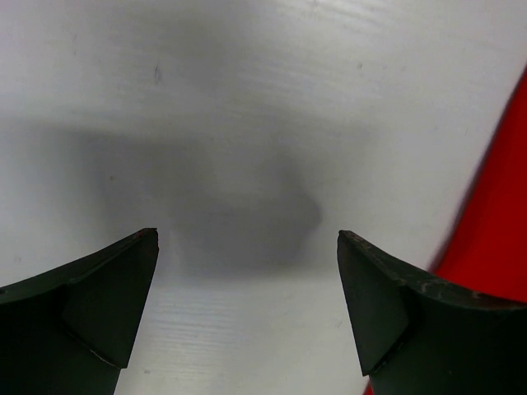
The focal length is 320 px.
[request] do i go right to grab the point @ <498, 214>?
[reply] yep
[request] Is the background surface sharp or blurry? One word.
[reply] Blurry
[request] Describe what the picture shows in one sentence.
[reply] Two black gripper fingers reach in from the bottom corners over a pale grey surface with a soft shadow on it, and a bright red area runs along the right edge.
